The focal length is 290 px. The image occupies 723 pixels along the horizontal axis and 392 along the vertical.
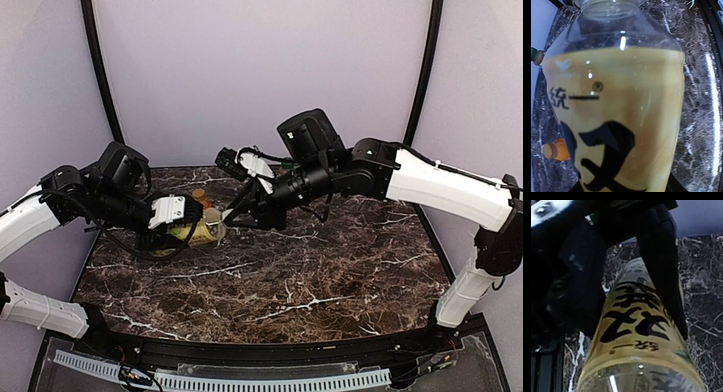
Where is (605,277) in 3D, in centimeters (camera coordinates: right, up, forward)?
(-4.2, 3.7, 57.0)

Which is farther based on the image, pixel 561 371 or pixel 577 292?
pixel 561 371

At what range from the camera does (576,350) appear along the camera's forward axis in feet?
1.534

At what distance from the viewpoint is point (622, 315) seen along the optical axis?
0.139m

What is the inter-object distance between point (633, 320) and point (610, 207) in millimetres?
58

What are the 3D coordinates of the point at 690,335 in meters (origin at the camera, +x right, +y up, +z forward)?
(0.104, -0.064, 0.463)

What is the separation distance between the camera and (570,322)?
0.081 metres

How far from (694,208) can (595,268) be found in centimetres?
58.8

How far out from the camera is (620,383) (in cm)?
10.2

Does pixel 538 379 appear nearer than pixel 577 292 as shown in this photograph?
No

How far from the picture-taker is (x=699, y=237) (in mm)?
624

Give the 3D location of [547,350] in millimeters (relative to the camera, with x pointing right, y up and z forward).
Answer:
(-134, -89, 469)

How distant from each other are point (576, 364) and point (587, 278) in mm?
391

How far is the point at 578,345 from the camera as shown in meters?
0.473

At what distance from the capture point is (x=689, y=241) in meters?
0.617

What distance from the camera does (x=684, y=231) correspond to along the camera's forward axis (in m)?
0.669

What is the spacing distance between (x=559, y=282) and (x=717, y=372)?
0.391m

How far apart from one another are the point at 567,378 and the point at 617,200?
35.6 centimetres

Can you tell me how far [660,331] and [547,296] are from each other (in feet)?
0.217

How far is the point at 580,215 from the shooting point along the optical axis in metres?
0.087
